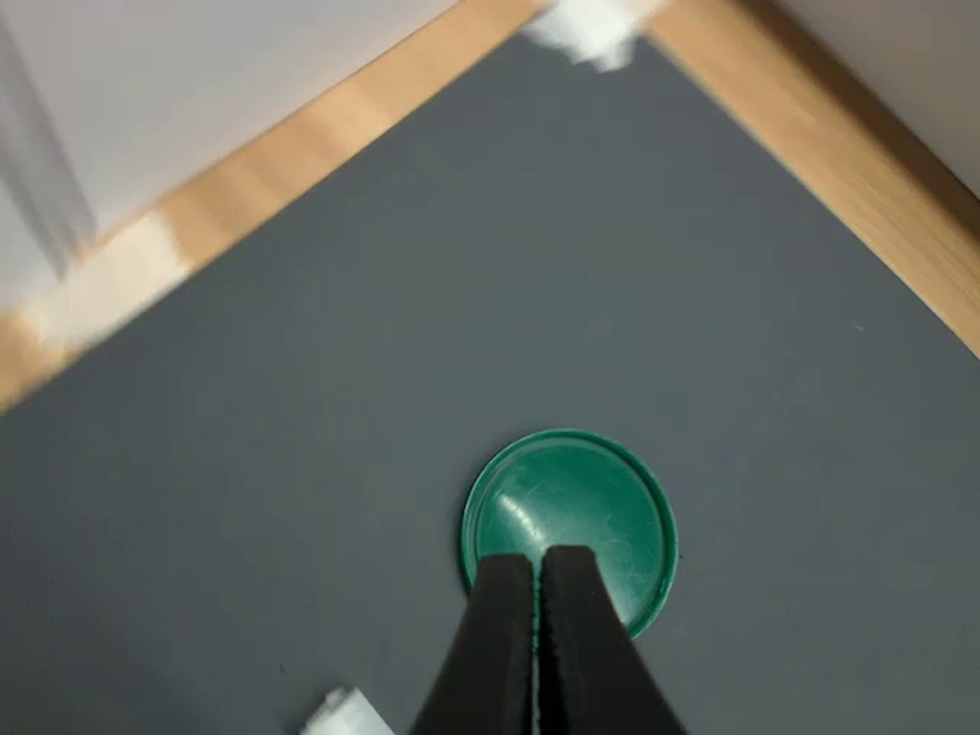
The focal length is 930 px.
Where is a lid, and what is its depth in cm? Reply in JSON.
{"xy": [582, 487], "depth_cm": 36.7}
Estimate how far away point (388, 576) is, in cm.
34.4
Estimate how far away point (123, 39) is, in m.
0.294
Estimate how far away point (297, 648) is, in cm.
33.0
